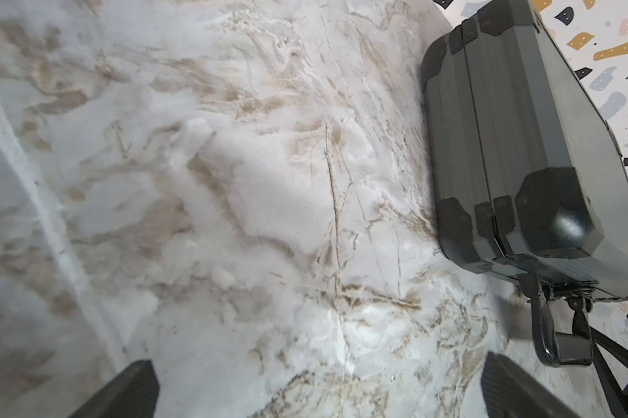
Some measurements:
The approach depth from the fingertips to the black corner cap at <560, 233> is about 11 cm.
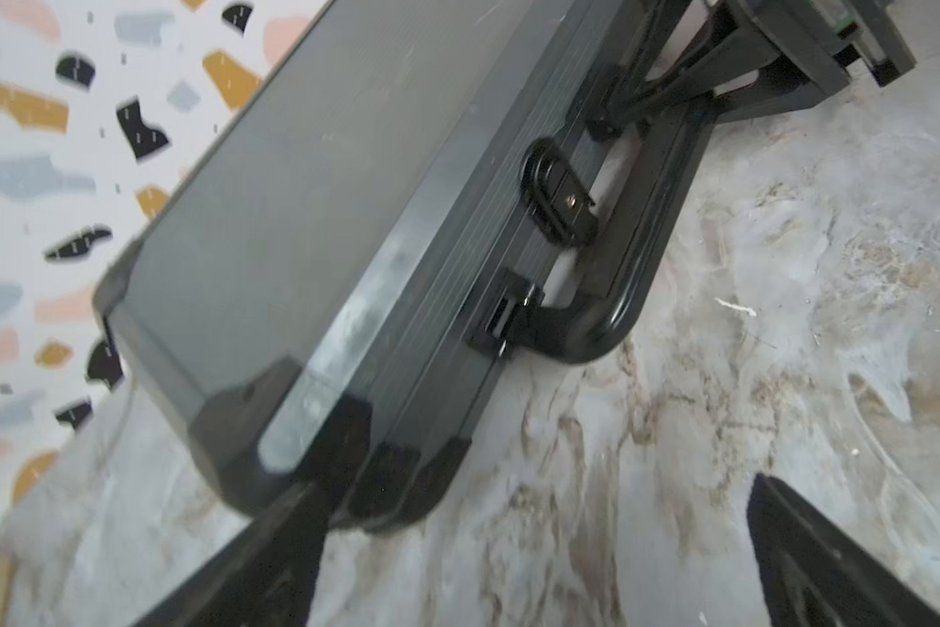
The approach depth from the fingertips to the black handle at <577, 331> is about 8 cm.
